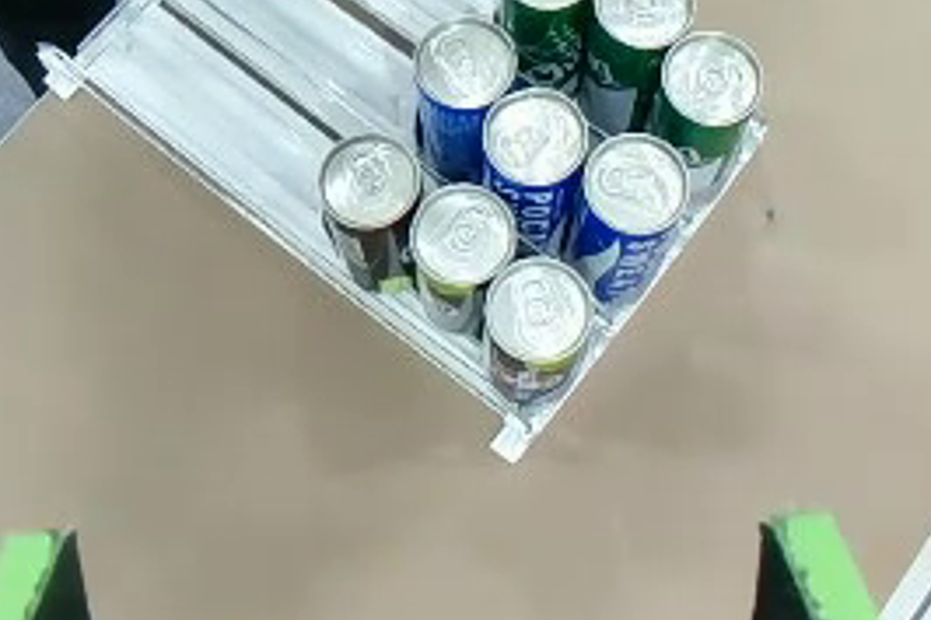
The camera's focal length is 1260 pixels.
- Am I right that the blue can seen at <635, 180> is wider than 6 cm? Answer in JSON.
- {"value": false}
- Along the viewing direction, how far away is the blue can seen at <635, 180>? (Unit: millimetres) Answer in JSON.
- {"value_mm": 597}
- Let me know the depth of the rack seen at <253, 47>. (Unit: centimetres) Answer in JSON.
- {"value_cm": 78.3}
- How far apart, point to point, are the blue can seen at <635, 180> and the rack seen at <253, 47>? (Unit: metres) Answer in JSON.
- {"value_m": 0.291}
